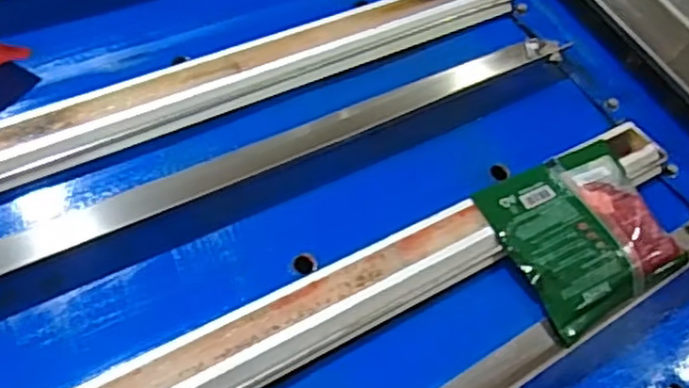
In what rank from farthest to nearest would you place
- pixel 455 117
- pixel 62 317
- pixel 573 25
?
pixel 573 25 → pixel 455 117 → pixel 62 317

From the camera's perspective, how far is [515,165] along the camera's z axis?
2.087ft

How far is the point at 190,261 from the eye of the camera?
525 mm

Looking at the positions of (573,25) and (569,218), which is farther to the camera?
(573,25)

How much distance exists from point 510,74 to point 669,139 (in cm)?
16.4

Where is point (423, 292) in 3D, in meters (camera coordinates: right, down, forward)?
(0.059, 0.074, 0.533)

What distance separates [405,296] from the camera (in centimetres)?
52.7

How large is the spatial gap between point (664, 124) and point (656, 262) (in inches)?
7.01

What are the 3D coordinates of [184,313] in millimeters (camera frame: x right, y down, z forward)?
(-118, 88, 513)

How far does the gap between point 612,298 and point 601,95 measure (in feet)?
0.75

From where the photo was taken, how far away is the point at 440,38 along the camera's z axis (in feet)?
2.29

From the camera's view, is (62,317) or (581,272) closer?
(62,317)

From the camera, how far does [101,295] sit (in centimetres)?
50.0

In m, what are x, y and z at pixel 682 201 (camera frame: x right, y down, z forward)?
(0.311, 0.006, 0.659)

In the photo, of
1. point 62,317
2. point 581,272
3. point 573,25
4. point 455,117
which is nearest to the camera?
point 62,317

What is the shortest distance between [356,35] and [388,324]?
0.901 feet

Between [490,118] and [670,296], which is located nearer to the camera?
[670,296]

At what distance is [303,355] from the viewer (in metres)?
0.49

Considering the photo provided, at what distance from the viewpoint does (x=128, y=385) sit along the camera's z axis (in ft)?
1.48

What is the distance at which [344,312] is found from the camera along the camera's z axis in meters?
0.51

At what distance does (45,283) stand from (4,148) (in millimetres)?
110

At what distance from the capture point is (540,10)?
0.75m

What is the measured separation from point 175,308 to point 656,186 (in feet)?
1.47
